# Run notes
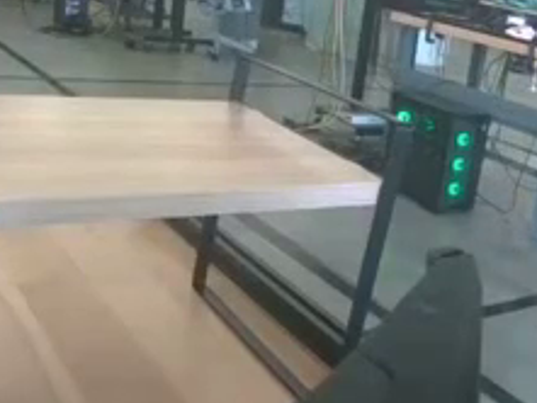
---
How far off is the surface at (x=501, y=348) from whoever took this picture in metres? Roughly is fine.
2.4 m

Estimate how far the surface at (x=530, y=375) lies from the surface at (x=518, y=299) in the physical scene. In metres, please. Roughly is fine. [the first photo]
0.5 m

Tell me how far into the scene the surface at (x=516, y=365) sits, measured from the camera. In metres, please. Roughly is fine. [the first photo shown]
2.3 m

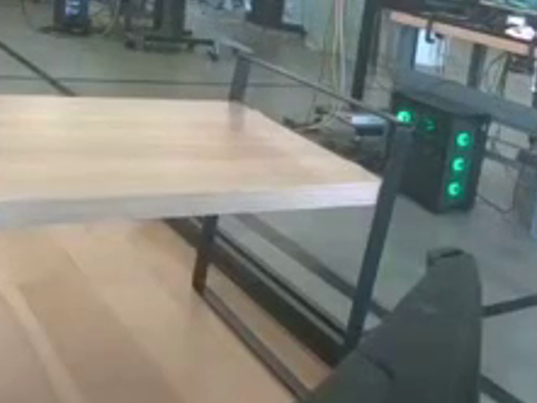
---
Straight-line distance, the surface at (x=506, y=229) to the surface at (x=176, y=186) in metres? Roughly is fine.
3.3 m

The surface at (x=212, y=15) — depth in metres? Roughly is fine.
4.8 m

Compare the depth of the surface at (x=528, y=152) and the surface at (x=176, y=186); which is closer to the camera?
The surface at (x=176, y=186)

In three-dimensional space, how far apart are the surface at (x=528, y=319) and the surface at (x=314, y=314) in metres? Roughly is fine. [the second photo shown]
2.2 m

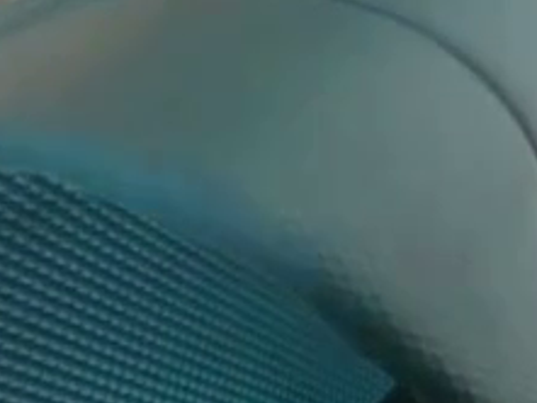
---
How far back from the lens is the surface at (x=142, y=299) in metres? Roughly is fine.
0.1 m

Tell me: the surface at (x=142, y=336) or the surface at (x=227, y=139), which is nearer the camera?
The surface at (x=227, y=139)

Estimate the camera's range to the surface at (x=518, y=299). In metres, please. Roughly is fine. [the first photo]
2.7 m

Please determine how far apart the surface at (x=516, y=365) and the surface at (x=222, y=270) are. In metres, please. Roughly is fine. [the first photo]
1.9 m

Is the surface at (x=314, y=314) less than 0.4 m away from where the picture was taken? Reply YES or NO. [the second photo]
NO

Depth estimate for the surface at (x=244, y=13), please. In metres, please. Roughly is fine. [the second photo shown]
4.8 m

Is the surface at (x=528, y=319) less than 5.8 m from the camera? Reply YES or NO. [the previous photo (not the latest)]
YES

